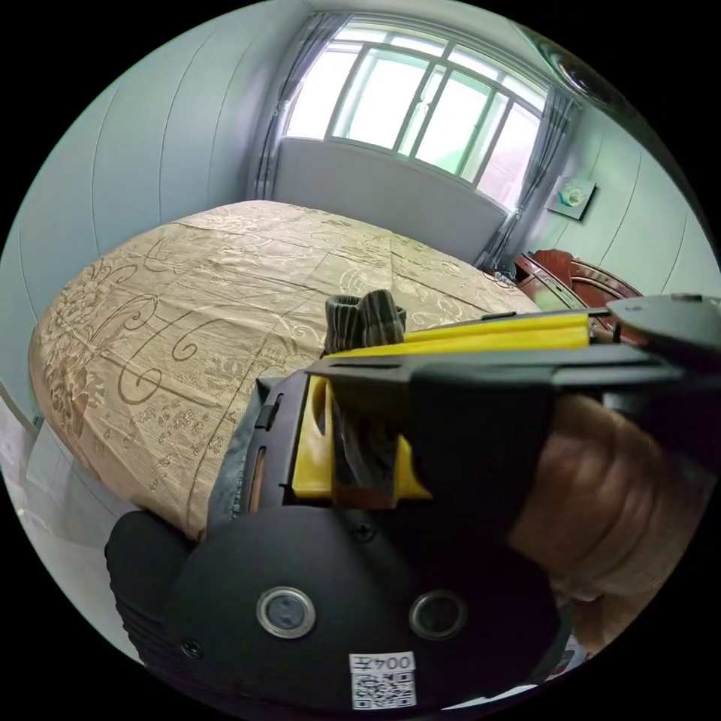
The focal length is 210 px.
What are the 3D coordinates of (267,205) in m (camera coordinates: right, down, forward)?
(-0.647, -1.106, 1.121)

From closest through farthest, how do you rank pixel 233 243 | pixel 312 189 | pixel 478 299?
pixel 233 243 → pixel 478 299 → pixel 312 189

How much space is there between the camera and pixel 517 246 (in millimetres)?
1743

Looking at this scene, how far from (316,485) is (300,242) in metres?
0.89

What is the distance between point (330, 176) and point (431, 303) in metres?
1.93

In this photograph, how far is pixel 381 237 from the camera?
45.35 inches

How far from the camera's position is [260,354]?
343mm

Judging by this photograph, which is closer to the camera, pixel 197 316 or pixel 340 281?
pixel 197 316

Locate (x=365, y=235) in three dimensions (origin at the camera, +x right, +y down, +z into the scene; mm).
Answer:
(21, -753, 1086)

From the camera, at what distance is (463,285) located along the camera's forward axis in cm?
99.7

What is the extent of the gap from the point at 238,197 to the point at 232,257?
1966 millimetres

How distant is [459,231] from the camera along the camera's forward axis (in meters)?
1.82

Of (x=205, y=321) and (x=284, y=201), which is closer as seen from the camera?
(x=205, y=321)

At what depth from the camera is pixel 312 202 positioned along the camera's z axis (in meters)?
1.75

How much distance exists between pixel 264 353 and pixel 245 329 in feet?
0.25

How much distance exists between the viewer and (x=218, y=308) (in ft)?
1.27

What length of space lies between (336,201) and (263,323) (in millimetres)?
2059

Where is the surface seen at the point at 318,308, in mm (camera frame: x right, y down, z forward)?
(-103, -137, 482)

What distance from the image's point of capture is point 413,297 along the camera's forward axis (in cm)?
67.8

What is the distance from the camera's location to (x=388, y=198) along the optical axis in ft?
5.52

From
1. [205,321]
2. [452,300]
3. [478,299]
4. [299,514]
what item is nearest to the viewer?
[299,514]

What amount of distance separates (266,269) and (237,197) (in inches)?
81.40

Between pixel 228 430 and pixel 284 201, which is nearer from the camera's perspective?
pixel 228 430
